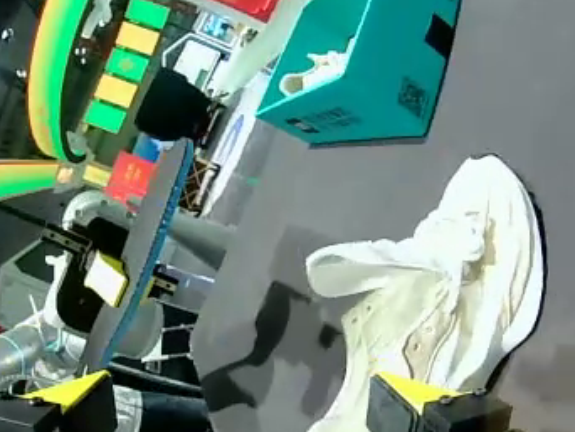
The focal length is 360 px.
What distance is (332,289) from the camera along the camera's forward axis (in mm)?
243

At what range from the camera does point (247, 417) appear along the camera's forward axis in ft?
1.755

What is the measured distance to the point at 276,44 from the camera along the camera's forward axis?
16.948ft

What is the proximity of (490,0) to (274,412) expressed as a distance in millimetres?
680

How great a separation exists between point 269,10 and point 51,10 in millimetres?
4376

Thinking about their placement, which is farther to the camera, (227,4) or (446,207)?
(227,4)

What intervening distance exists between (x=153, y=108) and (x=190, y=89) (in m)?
0.727

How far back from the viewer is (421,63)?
16.32 inches

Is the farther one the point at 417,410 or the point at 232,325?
the point at 232,325

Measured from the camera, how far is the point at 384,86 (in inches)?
15.71

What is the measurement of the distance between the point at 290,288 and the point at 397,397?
0.517 m

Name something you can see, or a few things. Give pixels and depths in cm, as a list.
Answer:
- shoe (437, 295): 21.8 cm

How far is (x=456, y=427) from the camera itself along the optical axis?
0.205ft

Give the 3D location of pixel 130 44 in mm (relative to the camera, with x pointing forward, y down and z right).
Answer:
(6230, -3630, -3083)

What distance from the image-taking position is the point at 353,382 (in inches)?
10.36

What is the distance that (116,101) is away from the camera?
6.417 m

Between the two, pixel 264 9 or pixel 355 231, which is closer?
pixel 355 231

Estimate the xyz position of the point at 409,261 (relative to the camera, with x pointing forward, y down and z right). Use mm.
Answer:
(199, 25, 72)
